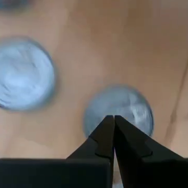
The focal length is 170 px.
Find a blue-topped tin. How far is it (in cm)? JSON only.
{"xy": [118, 110], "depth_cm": 22.8}
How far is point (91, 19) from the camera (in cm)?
24.1
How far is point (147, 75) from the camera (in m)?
0.243
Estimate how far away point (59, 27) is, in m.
0.234
